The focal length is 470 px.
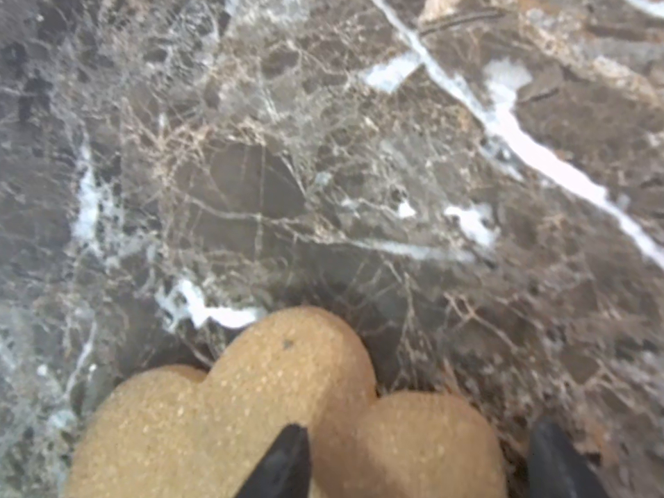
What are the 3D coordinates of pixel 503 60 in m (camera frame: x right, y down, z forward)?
(0.041, -0.043, 0.104)

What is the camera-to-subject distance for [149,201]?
13.9cm

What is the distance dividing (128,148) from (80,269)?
34mm

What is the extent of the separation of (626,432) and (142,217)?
0.421ft

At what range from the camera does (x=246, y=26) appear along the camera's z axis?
0.430 ft

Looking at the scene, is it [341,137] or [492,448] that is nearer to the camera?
[492,448]

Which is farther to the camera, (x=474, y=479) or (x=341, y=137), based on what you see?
(x=341, y=137)

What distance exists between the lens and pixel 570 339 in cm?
9.6

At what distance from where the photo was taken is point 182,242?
0.441 ft

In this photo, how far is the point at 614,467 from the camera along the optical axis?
0.09m

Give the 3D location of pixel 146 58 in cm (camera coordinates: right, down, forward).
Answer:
(-5.3, -5.3, 14.3)

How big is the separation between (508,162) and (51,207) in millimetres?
130

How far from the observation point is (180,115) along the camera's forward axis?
5.41 inches

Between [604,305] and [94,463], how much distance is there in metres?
0.12

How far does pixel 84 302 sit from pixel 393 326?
0.287 ft

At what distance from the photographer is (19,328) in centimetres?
15.2

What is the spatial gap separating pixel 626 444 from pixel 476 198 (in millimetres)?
56

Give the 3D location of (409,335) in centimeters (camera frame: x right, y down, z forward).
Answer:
(1.9, 1.8, 11.0)

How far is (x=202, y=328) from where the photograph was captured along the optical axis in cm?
13.0

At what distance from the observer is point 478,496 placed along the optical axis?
96 millimetres

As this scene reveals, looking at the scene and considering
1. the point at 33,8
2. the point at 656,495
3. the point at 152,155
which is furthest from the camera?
the point at 33,8

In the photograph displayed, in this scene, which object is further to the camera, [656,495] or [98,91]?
[98,91]

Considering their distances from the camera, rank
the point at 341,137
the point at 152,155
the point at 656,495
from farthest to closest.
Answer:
the point at 152,155
the point at 341,137
the point at 656,495
